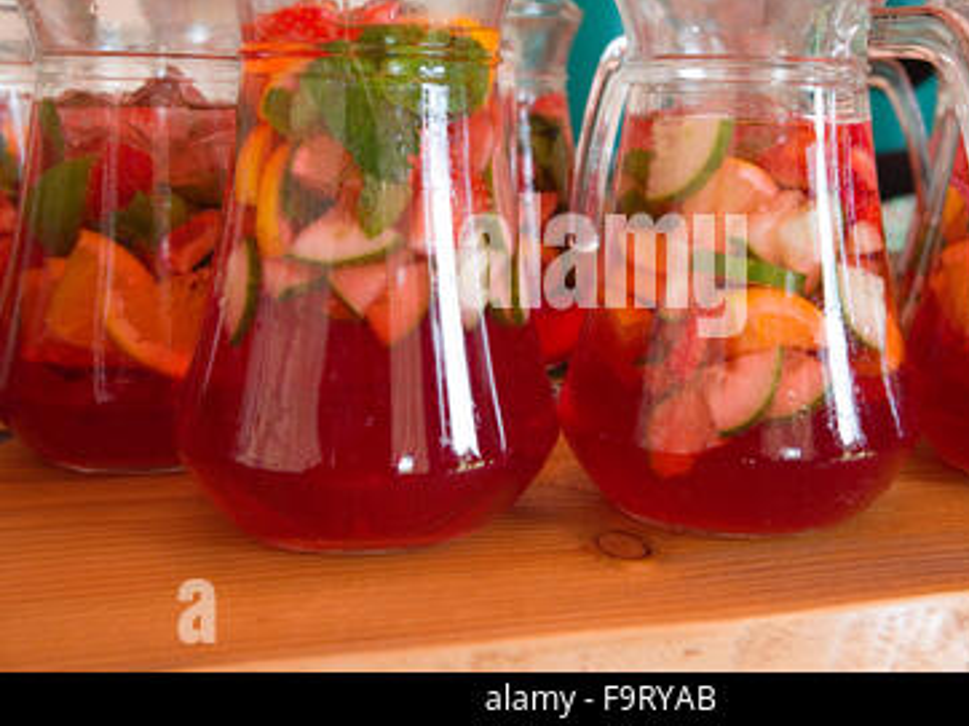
please estimate depth for the spot at <796, 129>
Tell me briefly.
Estimated at 28.3 inches.
The glass pitcher at pixel <368, 226> closer than 12 inches to the lens? Write 1 for yes and 0 for no.
0
From the camera, how far is the strawberry slice at pixel <301, 22>? Tell me briefly.
About 26.6 inches from the camera.
Find out if the cucumber slice at pixel <341, 242> is farther than 10 inches from the camera
Write 1 for yes and 0 for no.
1
